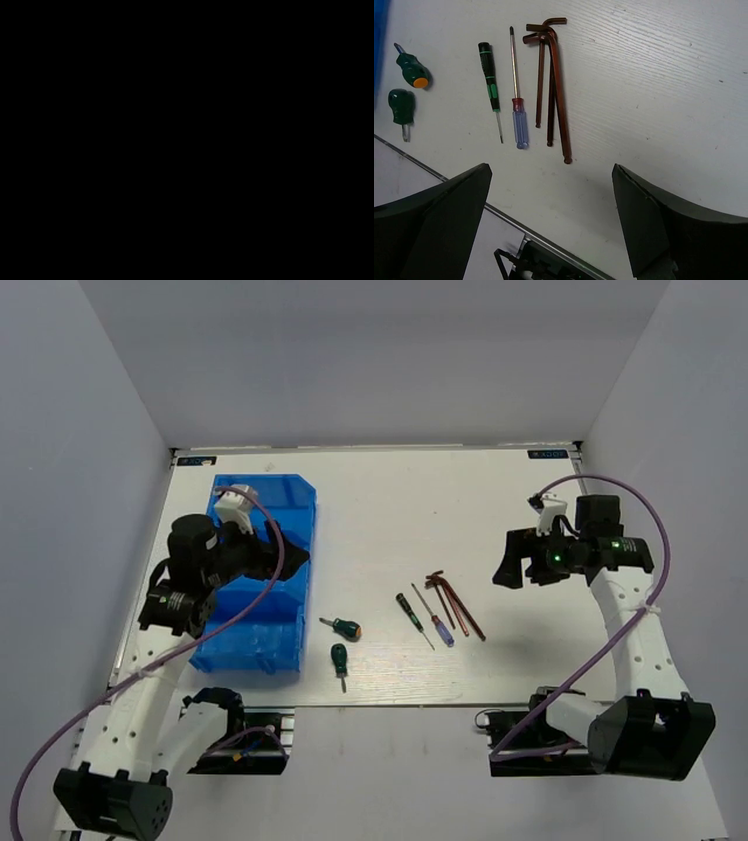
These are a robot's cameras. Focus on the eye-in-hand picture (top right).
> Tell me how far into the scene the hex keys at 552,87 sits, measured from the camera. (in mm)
307 millimeters
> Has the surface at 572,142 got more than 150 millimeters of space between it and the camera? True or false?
True
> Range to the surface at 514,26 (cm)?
31.3 centimeters
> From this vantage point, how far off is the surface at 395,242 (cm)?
6.4 centimeters
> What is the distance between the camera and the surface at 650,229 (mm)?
89 millimeters
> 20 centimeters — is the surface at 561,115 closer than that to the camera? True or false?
False
